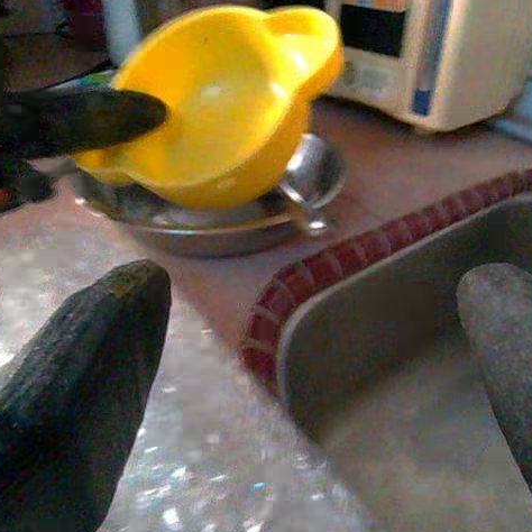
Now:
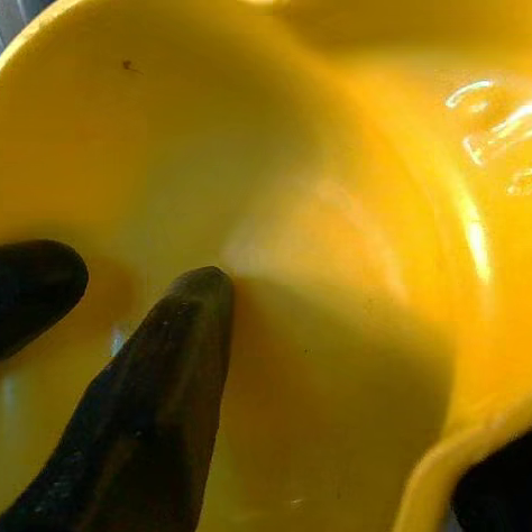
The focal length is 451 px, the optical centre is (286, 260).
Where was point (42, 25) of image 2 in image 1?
moved
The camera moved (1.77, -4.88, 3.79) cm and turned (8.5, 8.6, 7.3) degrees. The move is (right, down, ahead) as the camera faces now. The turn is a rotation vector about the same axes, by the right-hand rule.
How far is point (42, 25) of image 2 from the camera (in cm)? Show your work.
In image 1: it moved, so can't triangulate
Depth by eye ~ 7.7 cm
